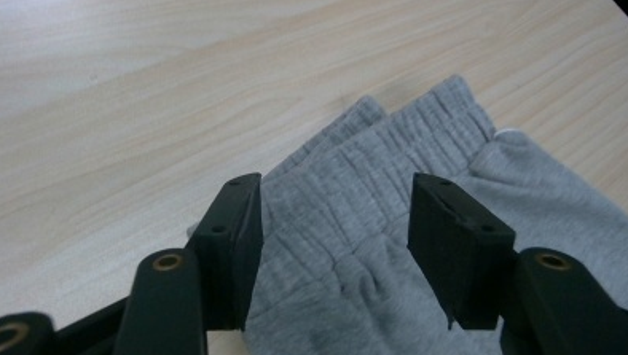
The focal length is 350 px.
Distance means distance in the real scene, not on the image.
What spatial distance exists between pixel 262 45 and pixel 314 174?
0.096 metres

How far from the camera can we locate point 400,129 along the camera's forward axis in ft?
0.585

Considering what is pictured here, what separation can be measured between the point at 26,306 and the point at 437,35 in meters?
0.277

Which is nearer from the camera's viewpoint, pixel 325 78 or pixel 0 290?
pixel 0 290

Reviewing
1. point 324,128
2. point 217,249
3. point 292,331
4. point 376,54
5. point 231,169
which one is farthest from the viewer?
point 376,54

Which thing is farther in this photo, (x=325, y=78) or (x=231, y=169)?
(x=325, y=78)

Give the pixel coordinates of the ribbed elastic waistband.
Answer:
[386,167]

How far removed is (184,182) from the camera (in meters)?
0.171

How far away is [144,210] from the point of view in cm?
16.2

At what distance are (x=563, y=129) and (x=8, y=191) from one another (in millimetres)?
330

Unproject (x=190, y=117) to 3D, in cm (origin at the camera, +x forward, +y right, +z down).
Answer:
(18.2, -6.5, -3.2)

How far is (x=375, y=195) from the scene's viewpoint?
16.4 cm

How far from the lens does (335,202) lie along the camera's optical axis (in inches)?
6.18

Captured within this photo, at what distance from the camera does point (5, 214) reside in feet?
0.484

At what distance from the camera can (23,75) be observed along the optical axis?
167 millimetres

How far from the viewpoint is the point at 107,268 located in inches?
5.94

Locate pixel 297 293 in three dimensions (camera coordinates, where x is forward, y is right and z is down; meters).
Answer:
(0.137, -0.007, 0.046)

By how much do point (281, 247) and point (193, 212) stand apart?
53 millimetres
